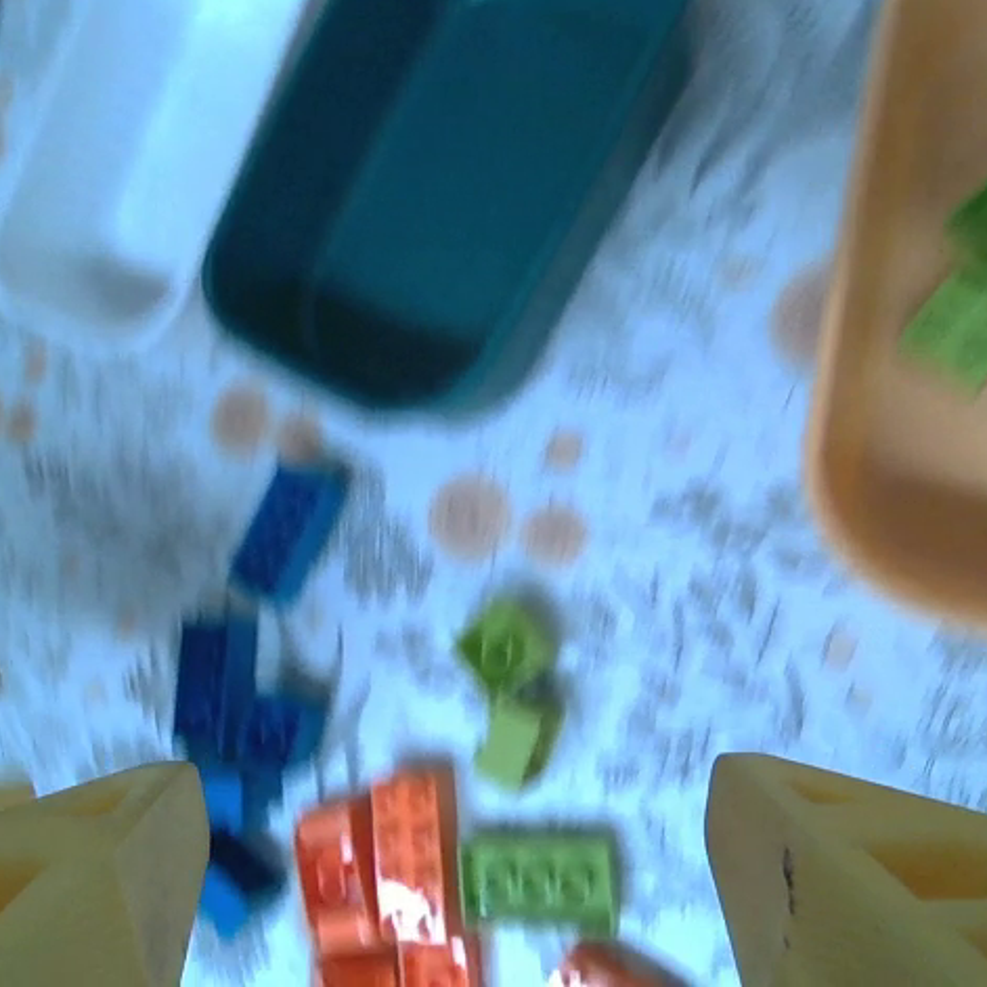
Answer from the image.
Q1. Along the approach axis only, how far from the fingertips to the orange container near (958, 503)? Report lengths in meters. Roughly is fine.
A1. 0.19

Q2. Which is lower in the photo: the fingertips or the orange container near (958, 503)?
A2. the fingertips

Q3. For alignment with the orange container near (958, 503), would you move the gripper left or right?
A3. right

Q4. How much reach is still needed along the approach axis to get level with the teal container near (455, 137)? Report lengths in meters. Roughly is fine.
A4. 0.38

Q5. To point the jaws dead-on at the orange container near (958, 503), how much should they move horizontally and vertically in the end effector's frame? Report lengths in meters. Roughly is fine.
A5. 0.19 right and 0.06 down

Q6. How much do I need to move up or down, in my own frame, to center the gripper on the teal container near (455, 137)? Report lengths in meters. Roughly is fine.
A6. 0.06 up

